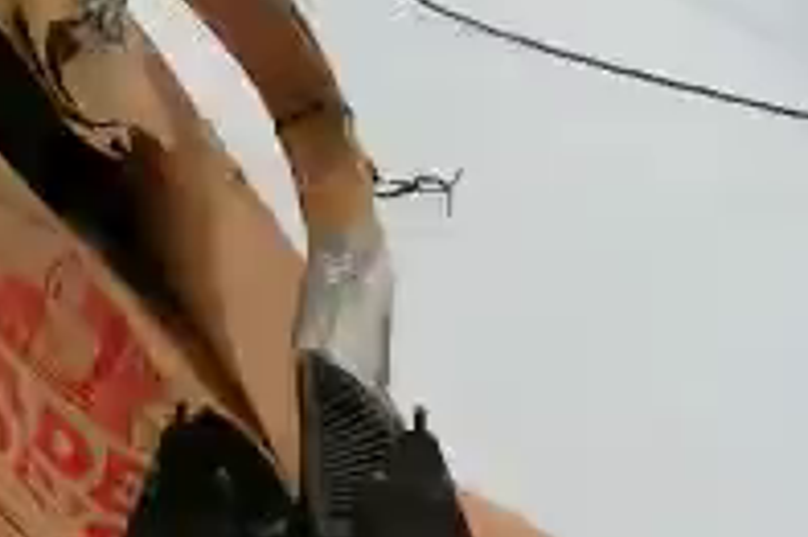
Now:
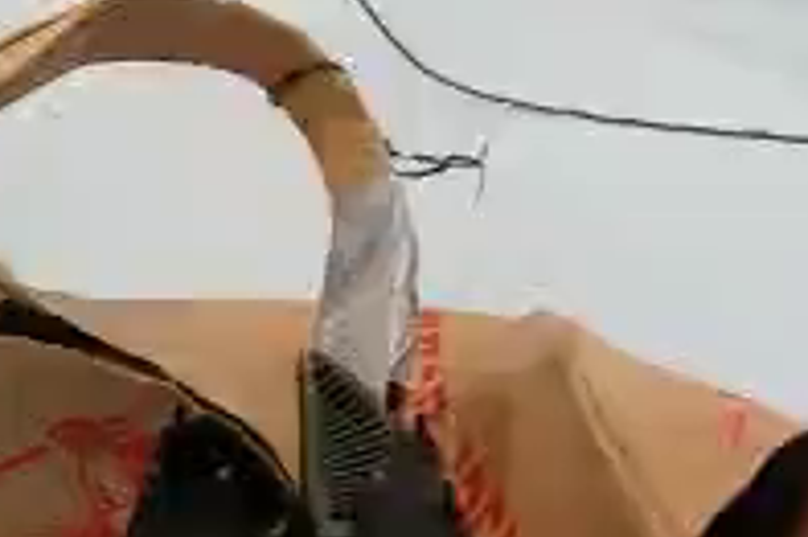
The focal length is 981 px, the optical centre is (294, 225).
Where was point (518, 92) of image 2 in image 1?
[476, 12]
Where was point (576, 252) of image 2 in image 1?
[503, 183]
